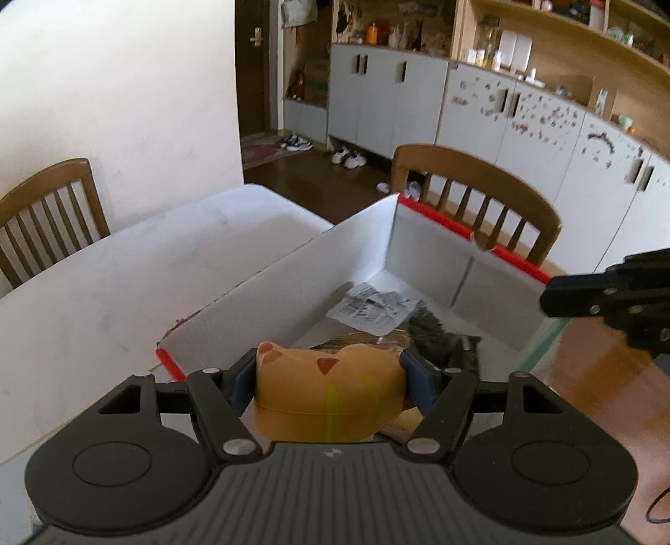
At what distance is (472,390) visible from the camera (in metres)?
0.087

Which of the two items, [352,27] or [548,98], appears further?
[352,27]

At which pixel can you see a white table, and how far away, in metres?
[104,285], 0.350 metres

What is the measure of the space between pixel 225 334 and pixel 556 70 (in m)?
2.081

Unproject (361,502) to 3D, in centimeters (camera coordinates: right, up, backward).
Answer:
(0.5, -3.9, -4.4)

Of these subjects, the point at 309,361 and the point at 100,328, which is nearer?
the point at 309,361

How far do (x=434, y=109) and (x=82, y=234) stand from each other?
192.2cm

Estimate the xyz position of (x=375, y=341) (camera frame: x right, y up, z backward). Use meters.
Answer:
(0.035, -0.051, -0.253)

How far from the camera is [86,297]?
0.333 m

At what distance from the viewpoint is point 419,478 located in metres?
0.050

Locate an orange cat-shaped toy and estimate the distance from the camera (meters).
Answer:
(330,394), 0.107 meters

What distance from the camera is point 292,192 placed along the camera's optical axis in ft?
6.776

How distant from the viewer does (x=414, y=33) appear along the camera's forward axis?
1677 mm

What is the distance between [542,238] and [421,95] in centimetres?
150.4

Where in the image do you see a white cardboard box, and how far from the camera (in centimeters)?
[292, 268], 25.4 centimeters

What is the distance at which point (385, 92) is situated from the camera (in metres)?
1.828

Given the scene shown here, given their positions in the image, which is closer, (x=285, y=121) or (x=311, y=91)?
(x=311, y=91)

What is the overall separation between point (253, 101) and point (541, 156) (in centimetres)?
246.7

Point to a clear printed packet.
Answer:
(371, 308)

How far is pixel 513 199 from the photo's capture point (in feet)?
2.056

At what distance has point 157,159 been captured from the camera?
0.957 meters
